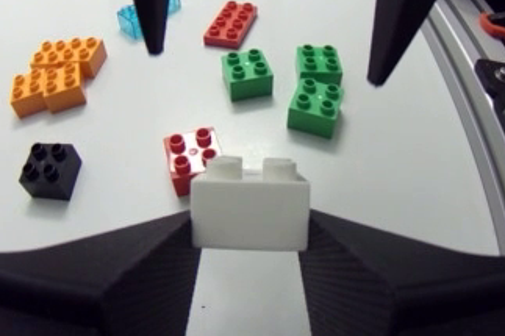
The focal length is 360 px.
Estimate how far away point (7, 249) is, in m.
0.173
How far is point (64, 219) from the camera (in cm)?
19.0
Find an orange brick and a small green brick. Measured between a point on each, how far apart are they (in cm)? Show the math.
Orange brick: pixel (28, 103), depth ≈ 24.3 cm
Small green brick: pixel (247, 71), depth ≈ 25.0 cm
Gap in the image plane ≈ 17.4 cm
Depth gap = 25.0 − 24.3 = 0.7 cm
Distance = √(gap in the image plane² + depth gap²) = √(17.4² + 0.7²) = 17.4 cm
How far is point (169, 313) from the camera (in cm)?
7.0
